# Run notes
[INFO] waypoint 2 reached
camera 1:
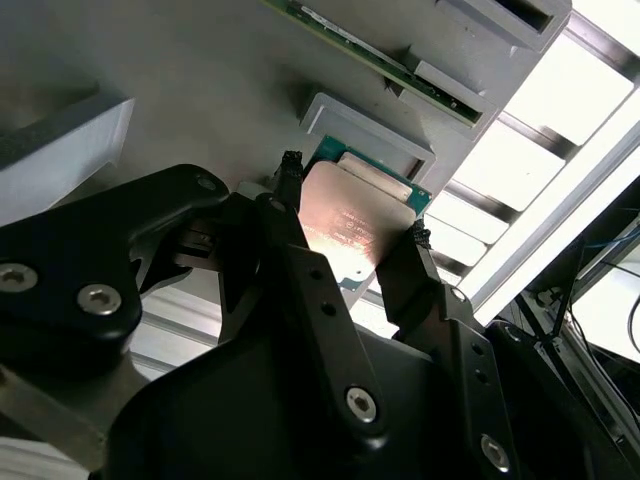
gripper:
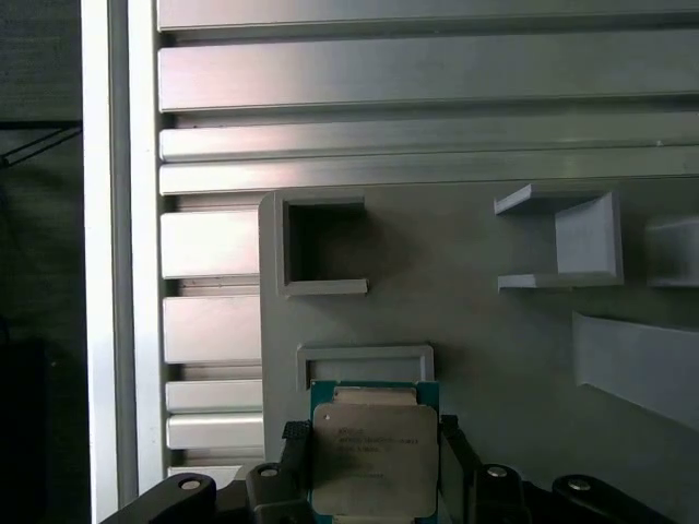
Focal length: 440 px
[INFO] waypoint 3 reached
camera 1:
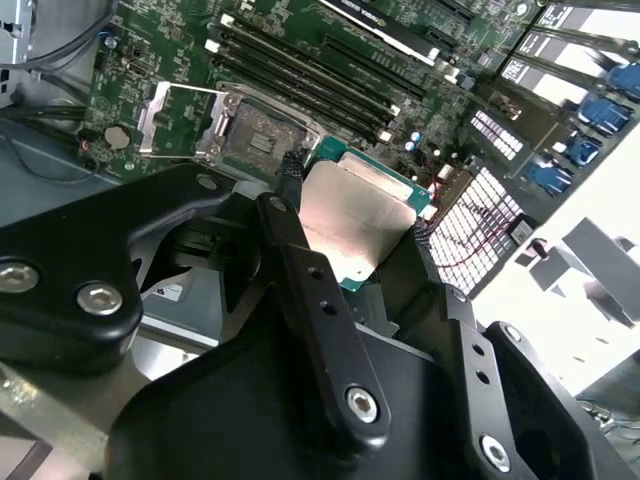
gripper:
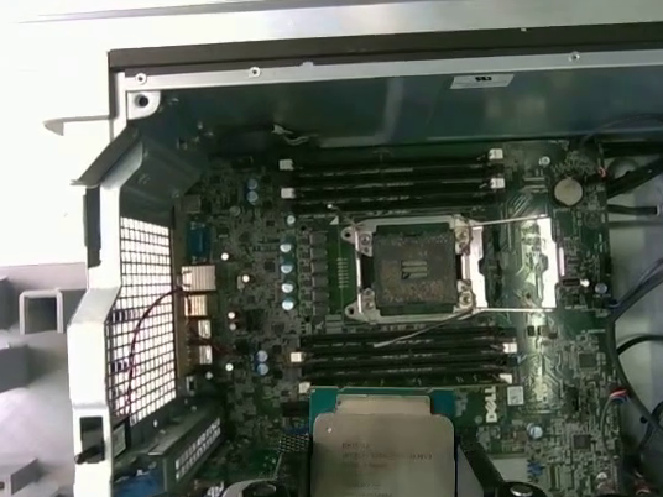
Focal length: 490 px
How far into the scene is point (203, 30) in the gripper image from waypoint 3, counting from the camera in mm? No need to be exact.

395

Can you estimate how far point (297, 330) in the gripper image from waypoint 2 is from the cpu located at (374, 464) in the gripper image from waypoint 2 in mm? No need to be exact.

73

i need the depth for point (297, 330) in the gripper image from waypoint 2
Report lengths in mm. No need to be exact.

196

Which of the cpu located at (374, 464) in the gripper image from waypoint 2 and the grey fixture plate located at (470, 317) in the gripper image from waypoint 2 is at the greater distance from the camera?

grey fixture plate

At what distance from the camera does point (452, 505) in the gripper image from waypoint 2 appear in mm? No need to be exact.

125

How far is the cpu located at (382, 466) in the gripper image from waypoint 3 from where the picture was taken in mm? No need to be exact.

145

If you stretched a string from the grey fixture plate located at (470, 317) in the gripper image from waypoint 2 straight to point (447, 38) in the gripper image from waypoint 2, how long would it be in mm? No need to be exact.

133

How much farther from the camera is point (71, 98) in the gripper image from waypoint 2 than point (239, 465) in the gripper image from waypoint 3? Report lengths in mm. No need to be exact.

741

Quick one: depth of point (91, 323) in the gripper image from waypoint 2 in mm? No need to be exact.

204

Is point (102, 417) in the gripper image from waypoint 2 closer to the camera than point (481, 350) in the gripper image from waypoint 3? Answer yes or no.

Yes.

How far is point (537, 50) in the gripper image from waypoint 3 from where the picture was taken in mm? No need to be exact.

207

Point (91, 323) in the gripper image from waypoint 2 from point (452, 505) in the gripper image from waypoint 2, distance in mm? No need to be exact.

177

